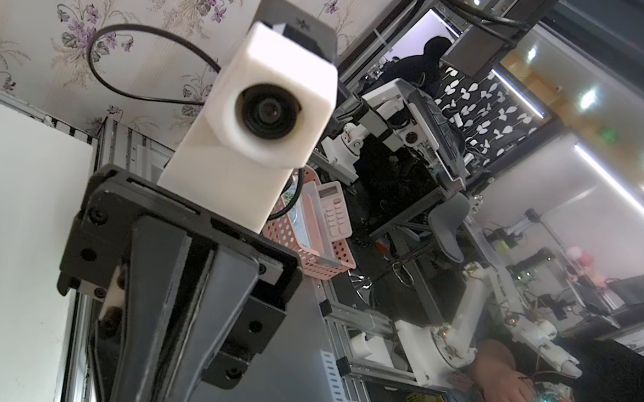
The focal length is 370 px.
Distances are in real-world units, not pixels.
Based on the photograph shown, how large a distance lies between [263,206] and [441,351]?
2.980 feet

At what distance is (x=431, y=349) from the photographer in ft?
3.154

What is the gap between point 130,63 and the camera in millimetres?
578

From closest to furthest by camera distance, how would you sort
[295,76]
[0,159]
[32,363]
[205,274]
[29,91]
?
1. [295,76]
2. [205,274]
3. [32,363]
4. [0,159]
5. [29,91]

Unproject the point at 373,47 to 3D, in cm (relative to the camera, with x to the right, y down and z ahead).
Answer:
(7.8, -24.2, 67.8)

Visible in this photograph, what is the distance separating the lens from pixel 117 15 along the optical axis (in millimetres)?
525

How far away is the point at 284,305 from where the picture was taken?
0.171 m

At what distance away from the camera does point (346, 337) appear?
822mm

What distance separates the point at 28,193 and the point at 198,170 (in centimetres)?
42.1

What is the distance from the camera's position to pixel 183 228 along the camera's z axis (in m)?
0.134

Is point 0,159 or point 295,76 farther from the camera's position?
point 0,159

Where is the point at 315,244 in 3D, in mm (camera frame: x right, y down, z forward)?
(-23, 91, 817)

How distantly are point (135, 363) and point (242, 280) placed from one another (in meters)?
0.049

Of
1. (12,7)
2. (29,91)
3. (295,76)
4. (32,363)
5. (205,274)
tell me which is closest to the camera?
(295,76)

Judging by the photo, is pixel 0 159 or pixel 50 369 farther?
pixel 0 159

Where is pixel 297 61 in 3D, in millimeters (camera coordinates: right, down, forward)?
(-9, -38, 111)

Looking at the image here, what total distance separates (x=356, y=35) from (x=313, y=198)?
1.133ft

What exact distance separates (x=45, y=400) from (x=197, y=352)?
0.336 meters

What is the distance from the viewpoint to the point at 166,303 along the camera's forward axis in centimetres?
11.1

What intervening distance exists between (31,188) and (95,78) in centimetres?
23.2

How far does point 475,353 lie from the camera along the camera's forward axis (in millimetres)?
939

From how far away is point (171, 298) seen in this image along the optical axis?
0.113 m

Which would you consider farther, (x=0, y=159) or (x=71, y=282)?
(x=0, y=159)
